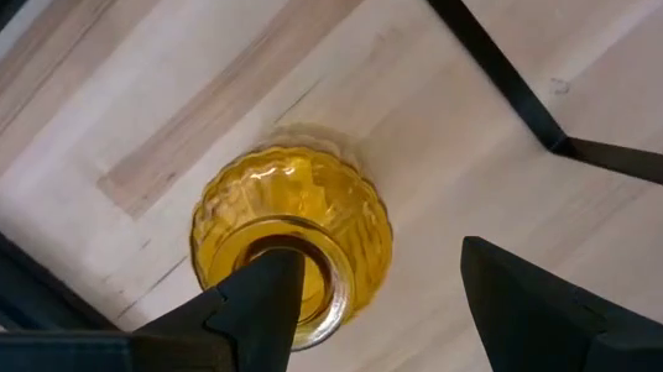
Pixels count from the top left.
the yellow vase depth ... 4.3 inches
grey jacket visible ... No
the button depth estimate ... Not in frame
